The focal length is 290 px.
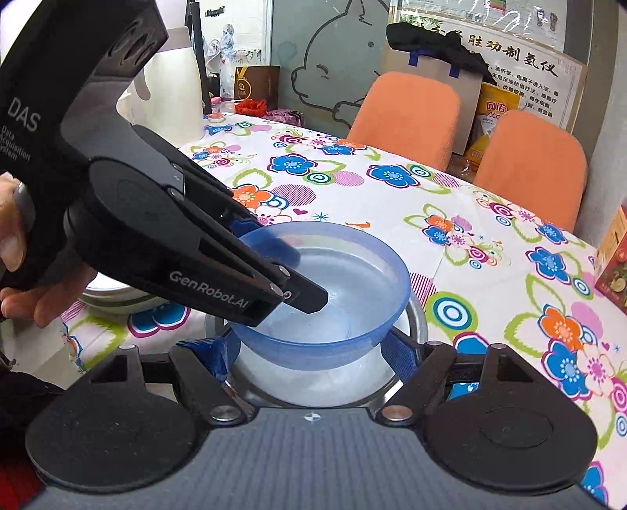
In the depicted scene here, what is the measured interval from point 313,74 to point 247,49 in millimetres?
624

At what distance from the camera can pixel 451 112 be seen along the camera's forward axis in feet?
2.51

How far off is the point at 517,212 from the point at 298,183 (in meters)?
0.38

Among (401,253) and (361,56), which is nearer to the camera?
(401,253)

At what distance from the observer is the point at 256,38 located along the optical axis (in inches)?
62.27

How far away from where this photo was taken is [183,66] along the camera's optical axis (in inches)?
17.23

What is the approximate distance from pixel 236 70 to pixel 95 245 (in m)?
1.94

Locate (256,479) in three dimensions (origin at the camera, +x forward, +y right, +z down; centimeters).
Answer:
(3.8, -1.0, 3.7)

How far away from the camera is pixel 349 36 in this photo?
1269mm

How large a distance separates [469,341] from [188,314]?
0.25 meters

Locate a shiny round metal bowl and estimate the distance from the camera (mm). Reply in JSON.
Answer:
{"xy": [415, 313], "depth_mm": 192}

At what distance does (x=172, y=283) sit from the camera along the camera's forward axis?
0.270ft

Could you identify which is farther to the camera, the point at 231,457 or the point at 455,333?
the point at 455,333

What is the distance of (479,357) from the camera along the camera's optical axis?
0.09 metres

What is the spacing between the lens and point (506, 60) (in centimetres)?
86.0

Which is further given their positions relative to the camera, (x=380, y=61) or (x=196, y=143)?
(x=380, y=61)

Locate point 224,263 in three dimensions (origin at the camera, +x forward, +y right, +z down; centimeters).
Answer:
(10.1, -3.2, 0.2)

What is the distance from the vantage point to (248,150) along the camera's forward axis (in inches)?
20.44
